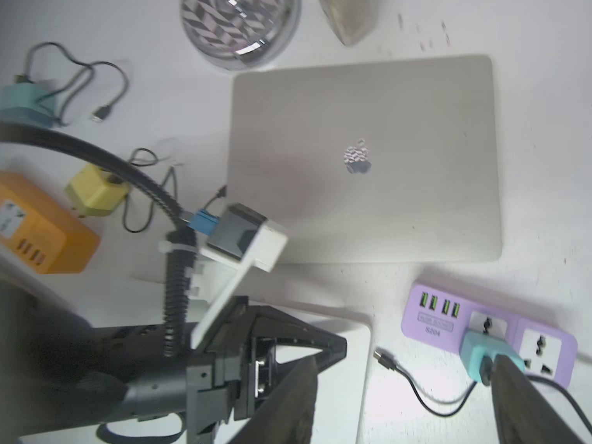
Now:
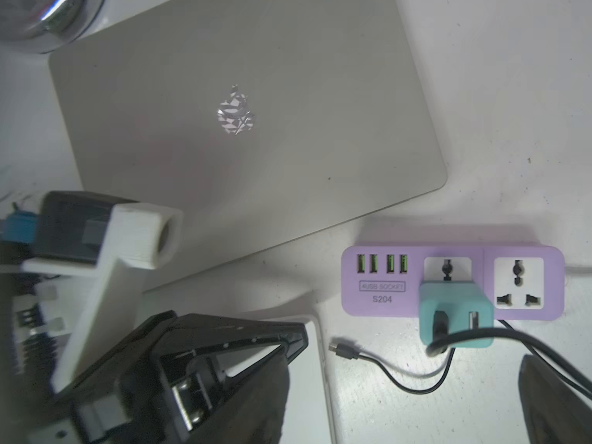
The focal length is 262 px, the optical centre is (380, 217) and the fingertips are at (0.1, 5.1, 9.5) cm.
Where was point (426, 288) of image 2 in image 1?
[470, 334]
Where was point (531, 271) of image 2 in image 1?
[550, 348]
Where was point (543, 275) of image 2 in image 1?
[559, 353]
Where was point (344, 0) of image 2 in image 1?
[456, 107]
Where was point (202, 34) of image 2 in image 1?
[349, 97]
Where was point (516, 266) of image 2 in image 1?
[540, 340]
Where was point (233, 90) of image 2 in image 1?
[359, 142]
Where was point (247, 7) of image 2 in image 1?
[386, 90]
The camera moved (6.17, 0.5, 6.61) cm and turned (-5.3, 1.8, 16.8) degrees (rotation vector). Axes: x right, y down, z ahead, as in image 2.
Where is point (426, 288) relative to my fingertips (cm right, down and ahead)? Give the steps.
Same point in image 1: (470, 334)
Lens distortion: small
Corrected for the turn = (470, 334) rotated by (5.3, -1.8, -16.8) degrees = (484, 277)
Parallax in x = 484 − 426 = 58 px
Pixels from centre = 484 − 380 = 104 px
Depth = (focal length × move right − pixels from centre × move ahead) ÷ parallax = (262 × 6.17 − 104 × 6.61) ÷ 58 = (1616.54 − 687.44) ÷ 58 = 929.1 ÷ 58 = 16.0 cm
Right of the camera ≈ 2.8 cm
Down from the camera ≈ 4.1 cm
From the fingertips = (right, down, depth) − fingertips = (2.8, 4.1, 16.0) − (0.1, 5.1, 9.5) = (2.7, -1.0, 6.5) cm
If I closed now, would that point be between the fingertips? no
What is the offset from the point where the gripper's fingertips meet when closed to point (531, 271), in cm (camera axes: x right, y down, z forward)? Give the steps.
Same point in image 1: (550, 348)
Lens distortion: small, but non-square pixels can throw off triangulation
Estimated depth ≈ 17.9 cm
Right of the camera ≈ 10.3 cm
Down from the camera ≈ 3.5 cm
From the fingertips = (right, down, depth) − fingertips = (10.3, 3.5, 17.9) − (0.1, 5.1, 9.5) = (10.2, -1.6, 8.4) cm
If I closed now, would that point be between the fingertips? no
